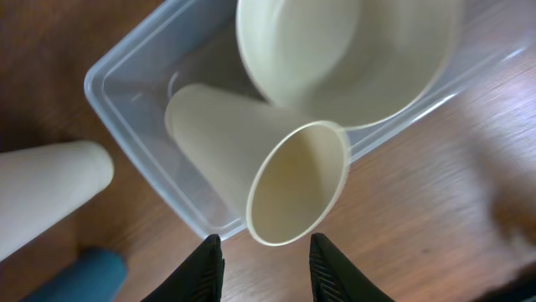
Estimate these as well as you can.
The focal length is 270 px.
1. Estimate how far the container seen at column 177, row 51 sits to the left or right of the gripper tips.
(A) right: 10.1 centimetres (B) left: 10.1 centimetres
(B) left: 10.1 centimetres
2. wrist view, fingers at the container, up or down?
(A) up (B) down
(A) up
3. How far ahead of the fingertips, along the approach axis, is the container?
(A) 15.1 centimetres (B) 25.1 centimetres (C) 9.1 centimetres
(B) 25.1 centimetres
